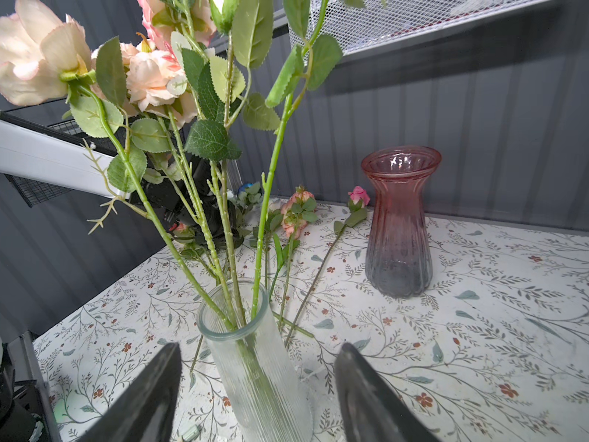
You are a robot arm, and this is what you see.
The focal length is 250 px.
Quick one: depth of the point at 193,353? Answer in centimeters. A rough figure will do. 41 cm.
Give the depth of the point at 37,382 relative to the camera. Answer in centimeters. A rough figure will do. 40 cm.
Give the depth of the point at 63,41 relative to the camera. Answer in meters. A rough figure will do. 0.17 m.
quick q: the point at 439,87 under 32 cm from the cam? No.
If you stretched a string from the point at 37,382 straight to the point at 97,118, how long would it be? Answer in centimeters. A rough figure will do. 52 cm.
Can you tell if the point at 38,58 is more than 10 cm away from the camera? Yes.
